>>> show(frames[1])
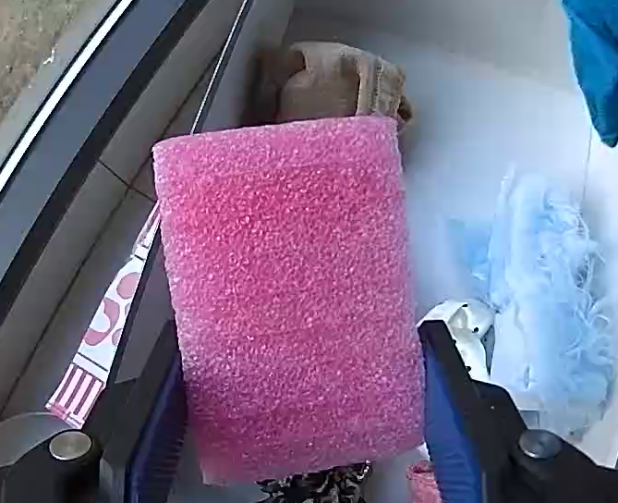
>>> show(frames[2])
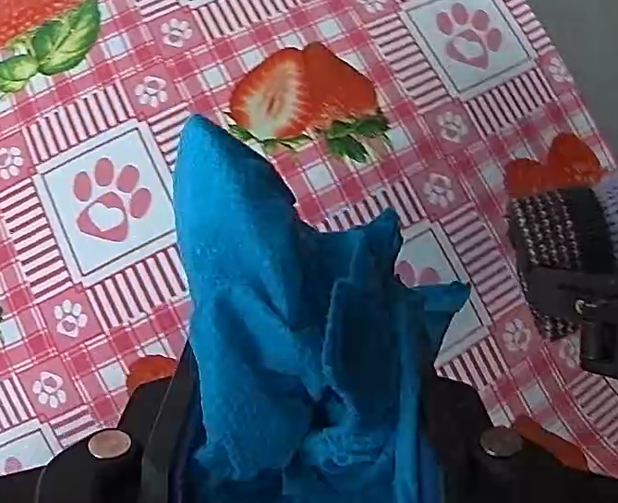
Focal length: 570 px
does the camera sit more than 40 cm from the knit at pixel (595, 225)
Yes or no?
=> No
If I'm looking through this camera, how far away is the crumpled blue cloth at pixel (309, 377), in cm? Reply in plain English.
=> About 8.6 cm.
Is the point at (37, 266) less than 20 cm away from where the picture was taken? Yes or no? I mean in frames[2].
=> No
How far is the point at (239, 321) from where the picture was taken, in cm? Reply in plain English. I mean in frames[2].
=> It's roughly 8.6 cm from the lens.
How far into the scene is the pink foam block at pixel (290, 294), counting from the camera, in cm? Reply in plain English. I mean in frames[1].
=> It's 10.3 cm away.
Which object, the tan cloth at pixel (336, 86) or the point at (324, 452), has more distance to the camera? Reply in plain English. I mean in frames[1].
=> It's the tan cloth at pixel (336, 86).
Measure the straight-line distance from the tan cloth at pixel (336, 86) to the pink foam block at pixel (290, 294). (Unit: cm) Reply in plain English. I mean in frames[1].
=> My estimate is 17.0 cm.
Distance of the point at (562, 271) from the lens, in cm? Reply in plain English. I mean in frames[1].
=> It's 25.2 cm away.
